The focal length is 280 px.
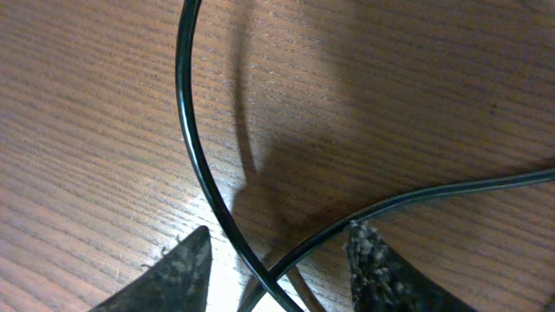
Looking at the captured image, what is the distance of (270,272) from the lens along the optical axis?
0.357 ft

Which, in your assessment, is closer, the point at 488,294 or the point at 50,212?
the point at 488,294

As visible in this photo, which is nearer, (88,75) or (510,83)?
(510,83)

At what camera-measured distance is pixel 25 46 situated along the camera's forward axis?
5.00 inches

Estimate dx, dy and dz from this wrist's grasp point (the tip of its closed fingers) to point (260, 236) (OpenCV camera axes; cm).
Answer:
(-0.6, -0.2, 1.9)

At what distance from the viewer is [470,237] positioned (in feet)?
0.341

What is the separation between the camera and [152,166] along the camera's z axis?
11.9 cm

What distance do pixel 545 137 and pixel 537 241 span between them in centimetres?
3.8

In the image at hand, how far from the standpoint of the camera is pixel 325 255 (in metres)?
0.111

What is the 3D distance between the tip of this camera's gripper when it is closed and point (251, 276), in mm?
26

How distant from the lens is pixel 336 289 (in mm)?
110

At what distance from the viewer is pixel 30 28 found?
0.415 ft

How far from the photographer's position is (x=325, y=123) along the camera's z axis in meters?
0.110

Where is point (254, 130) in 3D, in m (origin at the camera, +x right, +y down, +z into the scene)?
(-0.008, -0.010, 0.114)

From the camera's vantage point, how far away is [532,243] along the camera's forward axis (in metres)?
0.101

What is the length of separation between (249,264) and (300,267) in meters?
0.021

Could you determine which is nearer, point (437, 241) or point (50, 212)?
point (437, 241)

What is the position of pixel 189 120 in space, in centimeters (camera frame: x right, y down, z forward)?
(-3.0, -1.2, 9.7)

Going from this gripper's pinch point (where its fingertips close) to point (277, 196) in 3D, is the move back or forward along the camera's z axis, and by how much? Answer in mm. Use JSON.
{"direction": "forward", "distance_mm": 18}

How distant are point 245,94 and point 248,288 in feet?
0.259

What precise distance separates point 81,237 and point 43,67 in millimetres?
79

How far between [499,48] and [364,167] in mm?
66

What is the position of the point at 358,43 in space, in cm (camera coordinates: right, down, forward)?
(3.2, -4.3, 10.9)

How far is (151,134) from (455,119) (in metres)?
0.121

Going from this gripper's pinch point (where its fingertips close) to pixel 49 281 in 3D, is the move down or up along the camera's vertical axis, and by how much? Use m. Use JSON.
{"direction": "down", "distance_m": 0.022}
